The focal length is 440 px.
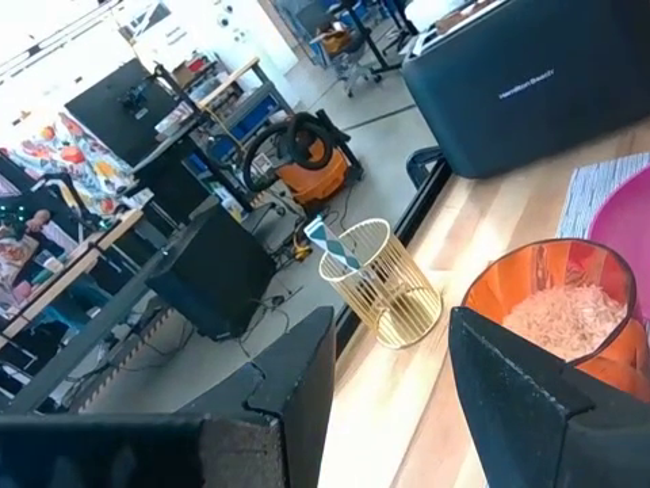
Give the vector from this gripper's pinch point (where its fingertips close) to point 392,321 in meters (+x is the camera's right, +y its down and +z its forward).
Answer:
(0.046, 0.053, 0.301)

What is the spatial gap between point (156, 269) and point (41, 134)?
1769 mm

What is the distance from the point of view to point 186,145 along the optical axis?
3085 mm

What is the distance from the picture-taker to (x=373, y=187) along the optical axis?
9.005 feet

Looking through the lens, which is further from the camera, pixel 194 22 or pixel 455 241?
pixel 194 22

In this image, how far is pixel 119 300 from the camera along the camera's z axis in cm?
252.1

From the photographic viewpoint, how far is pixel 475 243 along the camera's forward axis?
0.469m

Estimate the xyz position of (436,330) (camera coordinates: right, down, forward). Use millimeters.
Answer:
(107, 82, 412)

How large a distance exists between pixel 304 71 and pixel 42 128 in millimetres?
2529

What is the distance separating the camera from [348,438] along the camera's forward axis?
38.1cm

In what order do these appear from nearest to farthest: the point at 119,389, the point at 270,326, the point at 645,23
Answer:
1. the point at 645,23
2. the point at 270,326
3. the point at 119,389

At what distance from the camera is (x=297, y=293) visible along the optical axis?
2.367 metres

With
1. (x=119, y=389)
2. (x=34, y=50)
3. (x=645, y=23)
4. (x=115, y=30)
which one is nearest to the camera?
(x=645, y=23)

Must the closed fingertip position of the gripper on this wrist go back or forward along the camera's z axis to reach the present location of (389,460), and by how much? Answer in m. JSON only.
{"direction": "forward", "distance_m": 0.232}

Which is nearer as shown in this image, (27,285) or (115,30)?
(27,285)

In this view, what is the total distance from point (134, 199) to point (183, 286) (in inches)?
42.17

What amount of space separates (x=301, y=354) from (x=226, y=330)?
2.402 m

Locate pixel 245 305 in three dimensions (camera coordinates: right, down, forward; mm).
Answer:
(-433, 341, 2458)

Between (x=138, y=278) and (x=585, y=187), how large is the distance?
2511 millimetres

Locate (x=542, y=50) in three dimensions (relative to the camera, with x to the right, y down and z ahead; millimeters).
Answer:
(215, -191, 418)

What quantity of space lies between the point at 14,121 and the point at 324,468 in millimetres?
3841

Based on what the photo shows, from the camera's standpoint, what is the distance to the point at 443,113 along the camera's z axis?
0.492m

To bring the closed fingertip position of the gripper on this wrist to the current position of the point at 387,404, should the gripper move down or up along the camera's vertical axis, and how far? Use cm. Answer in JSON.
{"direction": "down", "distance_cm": 12.2}

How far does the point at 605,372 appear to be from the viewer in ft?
0.610

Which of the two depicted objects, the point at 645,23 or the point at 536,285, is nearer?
the point at 536,285

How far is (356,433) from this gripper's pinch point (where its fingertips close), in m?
0.309

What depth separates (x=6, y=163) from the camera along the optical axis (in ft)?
10.025
